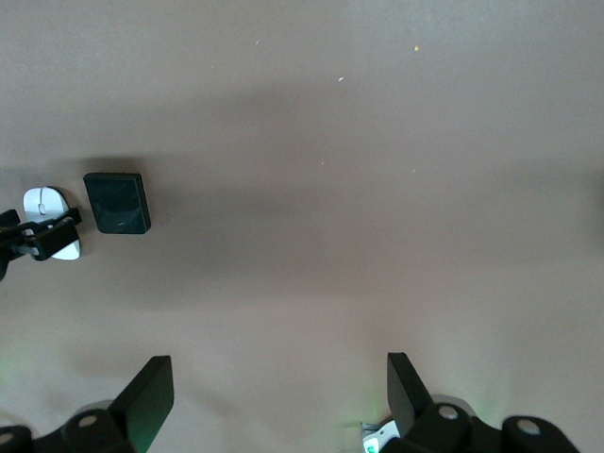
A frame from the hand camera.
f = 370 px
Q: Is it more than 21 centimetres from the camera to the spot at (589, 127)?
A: Yep
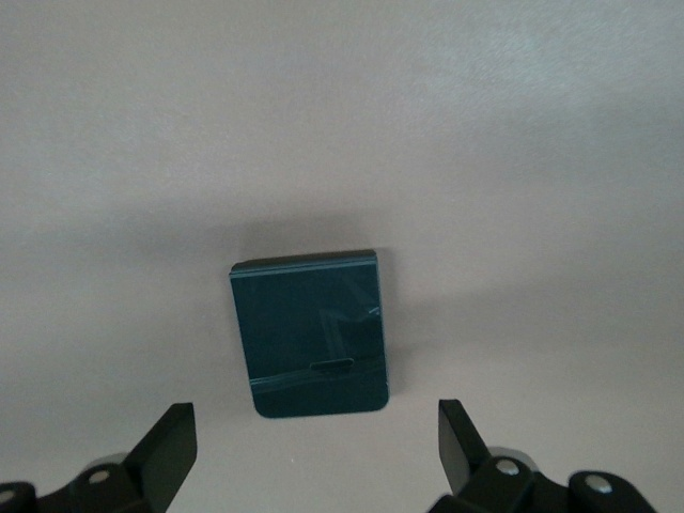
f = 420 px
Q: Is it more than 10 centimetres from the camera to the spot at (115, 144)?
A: Yep
